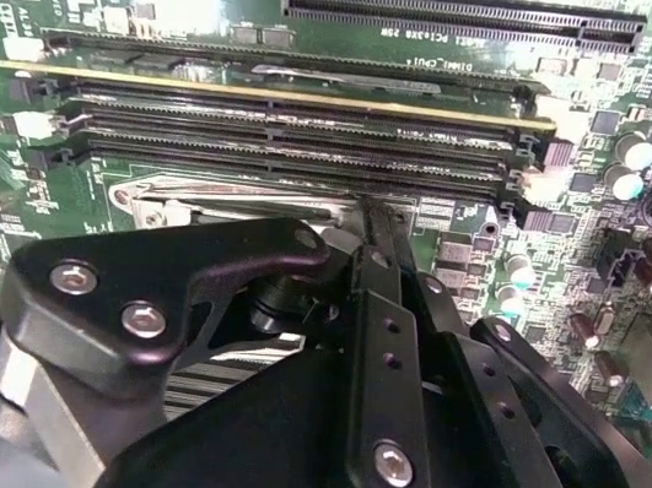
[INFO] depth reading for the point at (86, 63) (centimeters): 12.7
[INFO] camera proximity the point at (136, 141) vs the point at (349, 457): point at (349, 457)
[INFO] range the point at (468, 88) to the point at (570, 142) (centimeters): 3.0
